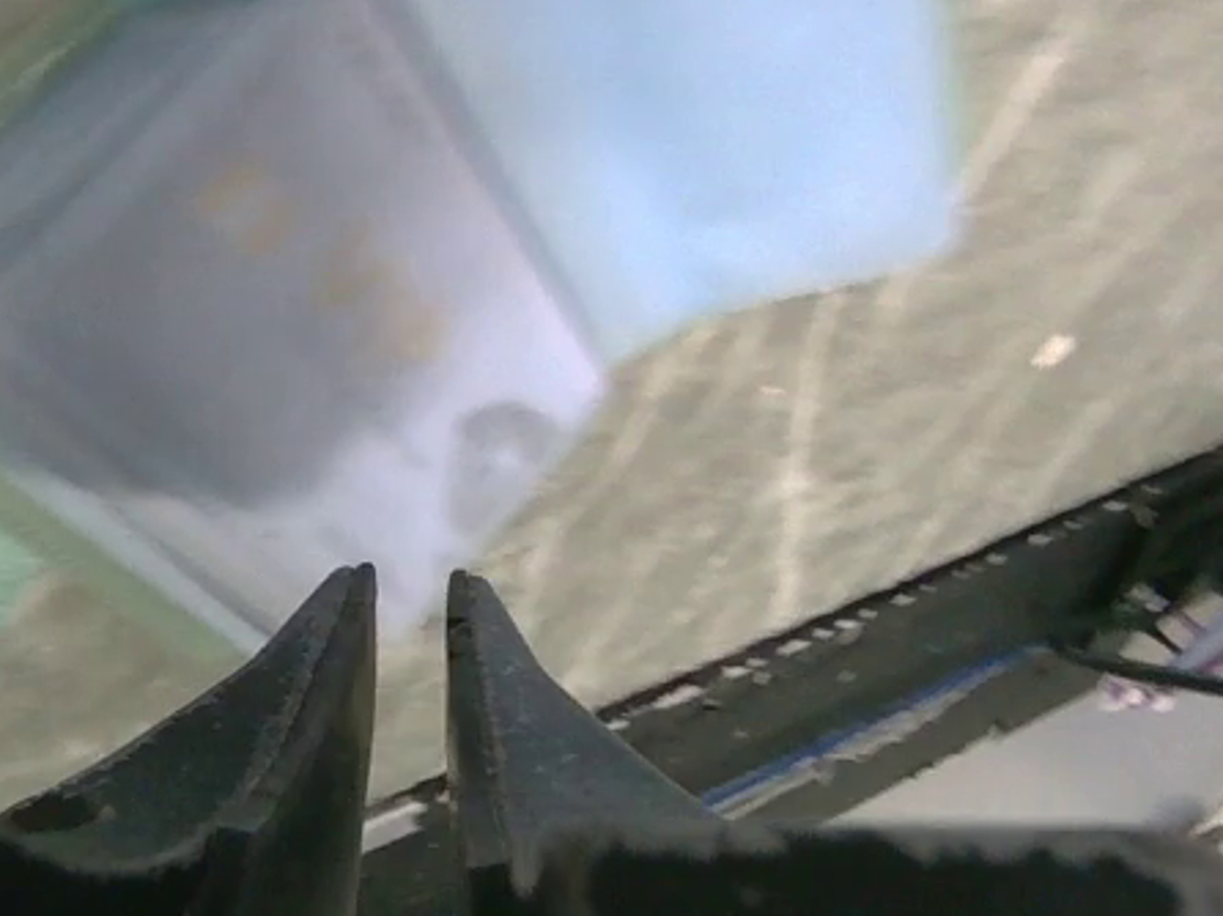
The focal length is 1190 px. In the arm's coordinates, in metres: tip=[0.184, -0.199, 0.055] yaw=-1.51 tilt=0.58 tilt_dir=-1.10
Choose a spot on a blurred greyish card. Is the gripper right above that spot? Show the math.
Blurred greyish card: at (259, 311)
Where the gripper would land: (325, 486)
Offset right in the image: about -0.006 m
Offset up in the image: about 0.030 m
Image right, in the arm's axes = (cos(yaw), sin(yaw)) = (cos(-1.51), sin(-1.51)) = (0.061, -0.998)
Image up, in the arm's axes = (-sin(yaw), cos(yaw)) = (0.998, 0.061)
Move = offset right * image right + offset up * image up = -0.006 * (0.061, -0.998) + 0.030 * (0.998, 0.061) = (0.030, 0.008) m
Goal = tip + move = (0.184, -0.199) + (0.030, 0.008) = (0.214, -0.191) m
Distance to move = sqrt(0.030^2 + 0.008^2) = 0.031 m
Lined up (within 0.02 m)? 0.031 >= 0.02, so no
